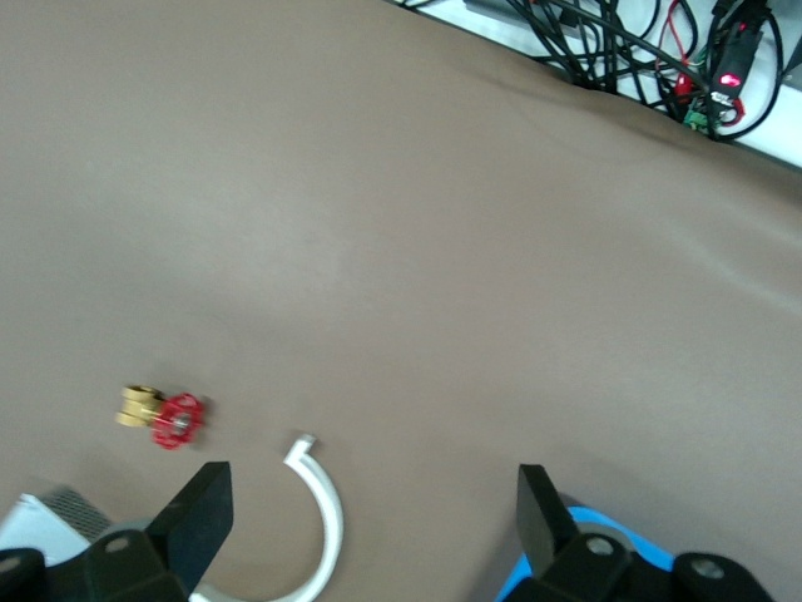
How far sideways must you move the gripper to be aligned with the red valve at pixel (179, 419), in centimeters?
19.2 left
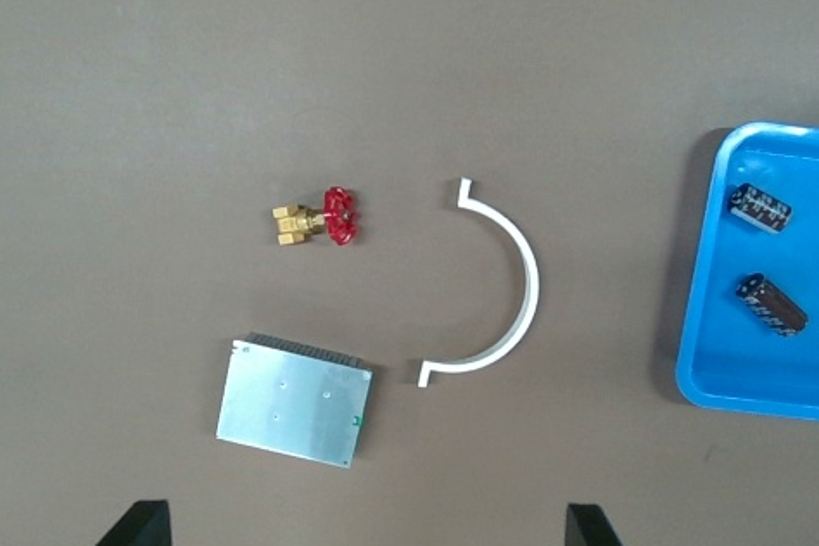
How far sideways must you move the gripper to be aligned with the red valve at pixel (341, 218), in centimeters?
5.0 left
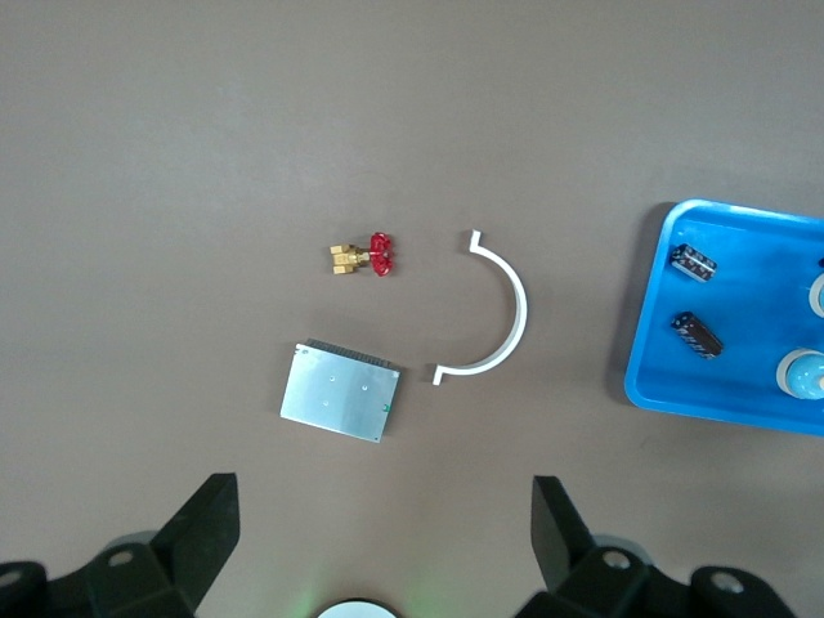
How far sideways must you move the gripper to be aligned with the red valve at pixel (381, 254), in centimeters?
3.1 left
